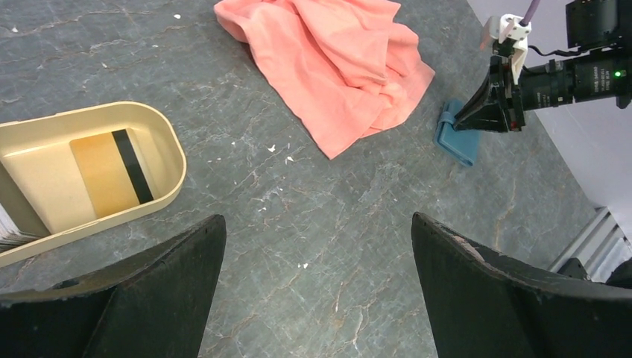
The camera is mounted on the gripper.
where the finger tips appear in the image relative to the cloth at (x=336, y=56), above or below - Below.
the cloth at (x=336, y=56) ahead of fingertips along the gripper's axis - 31.4 centimetres.
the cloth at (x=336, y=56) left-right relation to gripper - Right.
